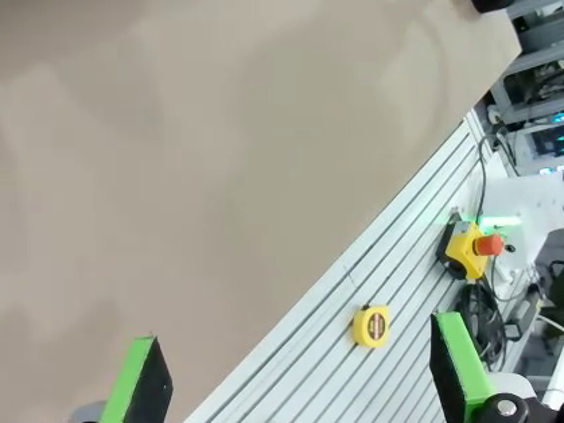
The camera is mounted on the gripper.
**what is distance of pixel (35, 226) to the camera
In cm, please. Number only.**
31.2

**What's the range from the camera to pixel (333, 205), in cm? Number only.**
49.4

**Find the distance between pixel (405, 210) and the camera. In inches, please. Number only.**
31.1

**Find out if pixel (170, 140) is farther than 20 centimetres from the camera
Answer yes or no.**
yes

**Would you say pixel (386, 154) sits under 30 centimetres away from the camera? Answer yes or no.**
no

